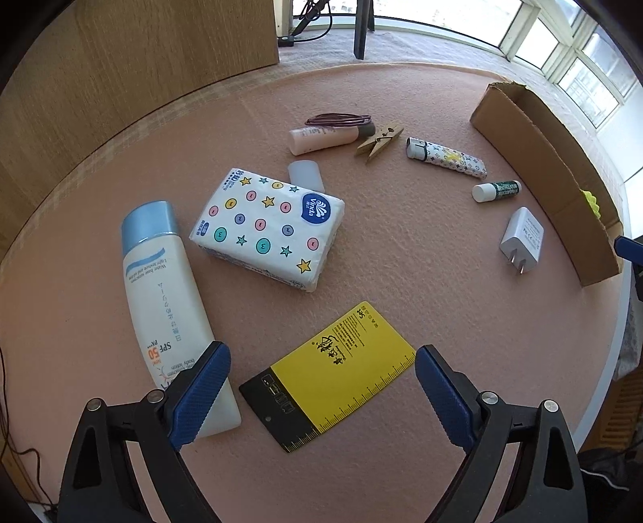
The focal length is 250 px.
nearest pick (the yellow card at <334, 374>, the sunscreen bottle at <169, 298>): The sunscreen bottle.
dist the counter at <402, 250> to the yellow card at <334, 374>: 3.6 inches.
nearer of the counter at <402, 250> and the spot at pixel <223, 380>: The spot at pixel <223, 380>.
